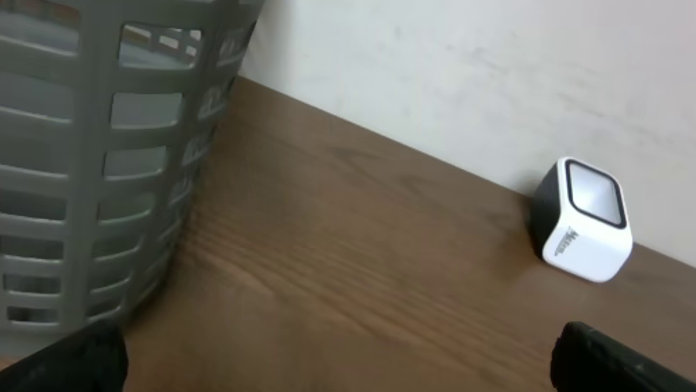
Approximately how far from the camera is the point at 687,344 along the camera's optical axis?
1.579ft

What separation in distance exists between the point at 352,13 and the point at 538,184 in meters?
0.344

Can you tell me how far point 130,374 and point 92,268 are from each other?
0.278ft

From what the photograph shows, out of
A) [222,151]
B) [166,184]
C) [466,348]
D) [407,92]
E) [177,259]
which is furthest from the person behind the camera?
[407,92]

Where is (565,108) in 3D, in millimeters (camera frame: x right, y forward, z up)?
(276, 575, 111)

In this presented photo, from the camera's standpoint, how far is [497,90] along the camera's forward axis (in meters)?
0.576

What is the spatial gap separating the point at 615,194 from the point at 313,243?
14.57 inches

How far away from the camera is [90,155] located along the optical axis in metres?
0.149

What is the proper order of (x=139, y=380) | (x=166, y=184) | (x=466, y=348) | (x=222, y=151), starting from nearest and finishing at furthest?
(x=166, y=184) < (x=139, y=380) < (x=466, y=348) < (x=222, y=151)

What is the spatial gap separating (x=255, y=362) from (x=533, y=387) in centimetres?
21.7

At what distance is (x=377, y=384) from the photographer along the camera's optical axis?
299mm

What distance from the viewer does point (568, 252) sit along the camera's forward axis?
19.45 inches

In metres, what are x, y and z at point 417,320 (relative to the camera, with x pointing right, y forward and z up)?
(0.055, 0.361, -0.099)

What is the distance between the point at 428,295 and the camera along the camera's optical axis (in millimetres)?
391

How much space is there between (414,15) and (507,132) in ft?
0.641

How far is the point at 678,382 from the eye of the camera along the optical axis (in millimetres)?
69

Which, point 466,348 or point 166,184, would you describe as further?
point 466,348

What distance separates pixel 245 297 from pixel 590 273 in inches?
15.22

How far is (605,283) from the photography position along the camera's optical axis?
0.523 meters

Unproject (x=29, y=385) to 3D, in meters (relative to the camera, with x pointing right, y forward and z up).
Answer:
(-0.049, 0.067, -0.029)

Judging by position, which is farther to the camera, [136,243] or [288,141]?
[288,141]

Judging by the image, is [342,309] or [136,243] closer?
[136,243]

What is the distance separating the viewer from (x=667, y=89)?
21.50 inches
